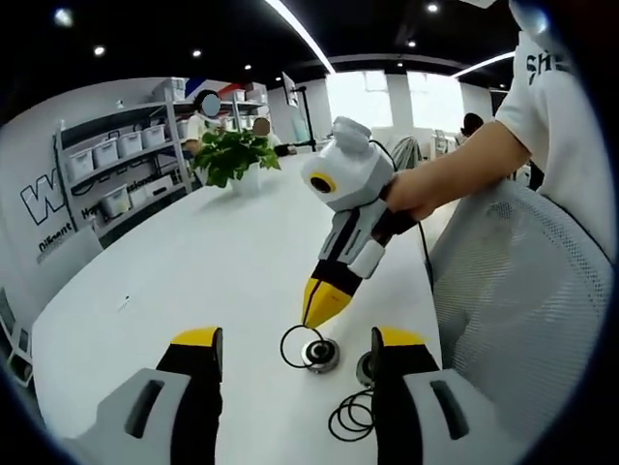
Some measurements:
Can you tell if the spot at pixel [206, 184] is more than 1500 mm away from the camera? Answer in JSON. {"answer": false}
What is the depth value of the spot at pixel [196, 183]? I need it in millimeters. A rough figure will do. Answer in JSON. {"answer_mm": 2373}
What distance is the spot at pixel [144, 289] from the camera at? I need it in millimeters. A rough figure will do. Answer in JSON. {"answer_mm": 350}
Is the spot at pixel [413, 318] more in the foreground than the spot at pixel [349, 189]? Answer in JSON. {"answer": false}
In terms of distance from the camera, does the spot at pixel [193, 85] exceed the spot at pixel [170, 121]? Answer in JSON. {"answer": true}
